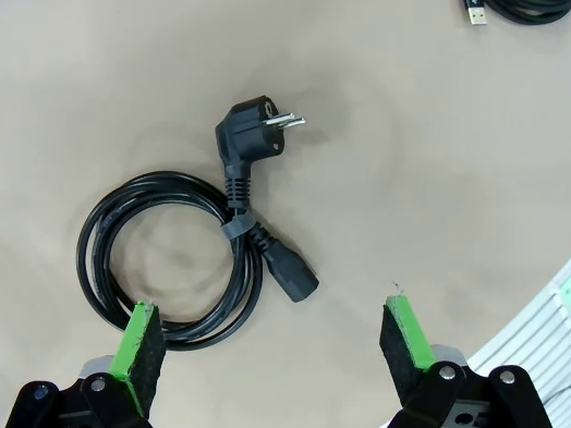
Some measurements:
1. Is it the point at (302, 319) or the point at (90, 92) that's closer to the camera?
I'd say the point at (90, 92).
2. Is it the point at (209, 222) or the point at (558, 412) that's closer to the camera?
I'd say the point at (209, 222).
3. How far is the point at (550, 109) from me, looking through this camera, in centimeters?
25.6 cm or so.
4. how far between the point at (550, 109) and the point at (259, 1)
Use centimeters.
Around 23.6 cm.
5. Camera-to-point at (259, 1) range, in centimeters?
Roughly 23.4 cm.
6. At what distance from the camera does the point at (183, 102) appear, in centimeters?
The depth is 24.8 cm.
